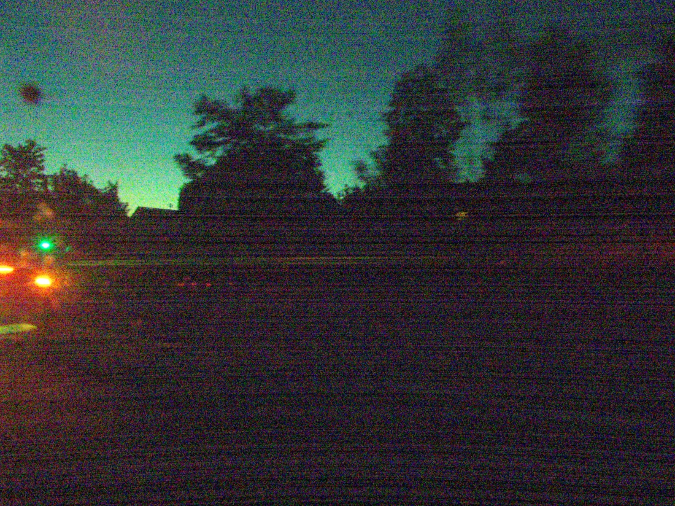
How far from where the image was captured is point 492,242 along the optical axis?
55.8 ft

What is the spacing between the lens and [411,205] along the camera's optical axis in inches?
837

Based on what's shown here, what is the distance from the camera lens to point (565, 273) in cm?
1499

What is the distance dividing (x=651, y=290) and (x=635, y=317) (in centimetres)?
159

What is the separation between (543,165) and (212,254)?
1890cm

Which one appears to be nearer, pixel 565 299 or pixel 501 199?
pixel 565 299

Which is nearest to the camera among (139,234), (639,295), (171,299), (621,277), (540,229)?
(639,295)

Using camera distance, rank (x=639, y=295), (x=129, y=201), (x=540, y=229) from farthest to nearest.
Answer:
(x=129, y=201) > (x=540, y=229) > (x=639, y=295)

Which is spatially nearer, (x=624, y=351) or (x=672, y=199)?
(x=624, y=351)

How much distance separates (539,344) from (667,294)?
18.3 feet

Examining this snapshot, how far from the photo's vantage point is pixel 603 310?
10.7 m

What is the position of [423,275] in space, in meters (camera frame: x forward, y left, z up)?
(14.46, -3.04, -0.76)

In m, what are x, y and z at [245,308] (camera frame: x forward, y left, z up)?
(14.04, 3.11, -1.81)

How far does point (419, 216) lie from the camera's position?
19.0 metres

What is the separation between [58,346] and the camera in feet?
24.7

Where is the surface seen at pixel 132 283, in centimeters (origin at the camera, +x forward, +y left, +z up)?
(2255, 1109, -156)

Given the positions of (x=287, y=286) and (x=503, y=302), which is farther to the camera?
(x=287, y=286)

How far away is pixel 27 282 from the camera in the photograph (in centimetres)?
761

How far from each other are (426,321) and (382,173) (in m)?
9.77

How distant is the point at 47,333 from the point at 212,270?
13303mm

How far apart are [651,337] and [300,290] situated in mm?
11371

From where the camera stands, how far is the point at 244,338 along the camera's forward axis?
333 inches

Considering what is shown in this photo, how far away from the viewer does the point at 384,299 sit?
46.9 ft
